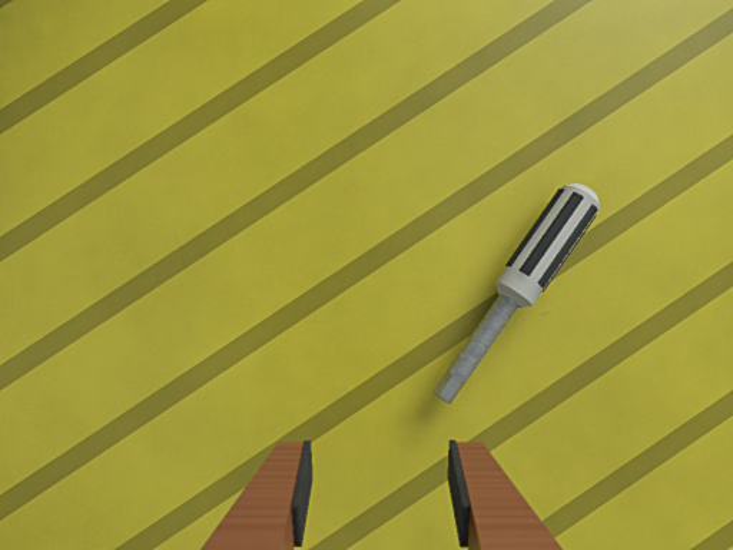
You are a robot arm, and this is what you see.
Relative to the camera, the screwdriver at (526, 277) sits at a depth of 8.0 in.
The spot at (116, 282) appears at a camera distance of 8.5 in.
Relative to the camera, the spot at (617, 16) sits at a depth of 8.7 in.
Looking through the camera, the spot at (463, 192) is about 8.6 in away.
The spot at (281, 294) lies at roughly 8.6 in from the camera.
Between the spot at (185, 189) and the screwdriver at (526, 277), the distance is 5.3 in.
